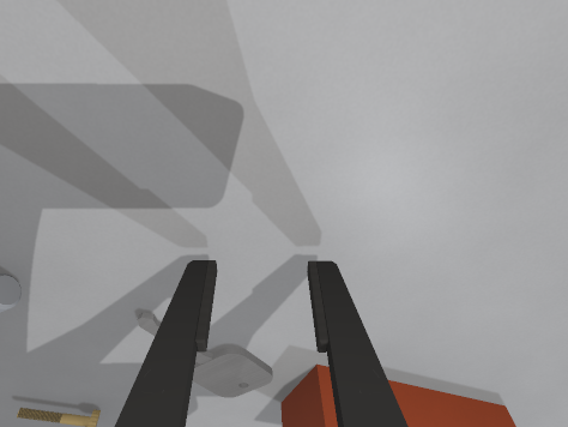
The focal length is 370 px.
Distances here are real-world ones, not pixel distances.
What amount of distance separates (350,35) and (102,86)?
5.1 cm

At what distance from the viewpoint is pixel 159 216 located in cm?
9.6

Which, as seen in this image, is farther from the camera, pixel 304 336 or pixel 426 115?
pixel 304 336

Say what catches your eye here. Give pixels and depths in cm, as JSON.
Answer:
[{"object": "key", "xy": [222, 366], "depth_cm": 13.6}, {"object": "bolt", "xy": [62, 418], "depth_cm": 15.1}, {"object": "block", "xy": [437, 424], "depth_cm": 14.8}]

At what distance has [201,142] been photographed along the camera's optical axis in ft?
0.27

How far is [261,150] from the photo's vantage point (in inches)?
3.38

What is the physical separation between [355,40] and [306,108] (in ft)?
0.05

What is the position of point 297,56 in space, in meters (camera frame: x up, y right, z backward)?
(0.031, 0.003, -0.073)

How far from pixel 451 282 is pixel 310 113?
74 millimetres

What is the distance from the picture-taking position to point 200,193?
0.09m

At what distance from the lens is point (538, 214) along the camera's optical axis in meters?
0.10

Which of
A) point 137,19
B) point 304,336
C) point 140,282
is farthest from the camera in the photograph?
point 304,336

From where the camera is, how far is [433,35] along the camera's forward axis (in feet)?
0.24

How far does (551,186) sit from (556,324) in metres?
0.07

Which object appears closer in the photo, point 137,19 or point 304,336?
point 137,19

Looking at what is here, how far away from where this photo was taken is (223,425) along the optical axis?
0.569 ft

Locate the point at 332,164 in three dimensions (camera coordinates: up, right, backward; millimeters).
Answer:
(12, 11, -89)

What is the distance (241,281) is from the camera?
113mm
